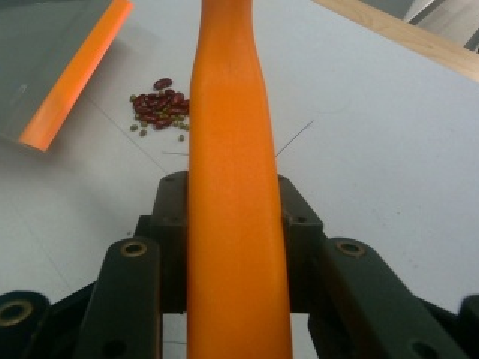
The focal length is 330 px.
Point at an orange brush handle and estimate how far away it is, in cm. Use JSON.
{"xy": [238, 302], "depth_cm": 6.8}
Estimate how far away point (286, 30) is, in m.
0.346
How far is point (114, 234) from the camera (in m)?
0.201
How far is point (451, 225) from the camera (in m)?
0.219
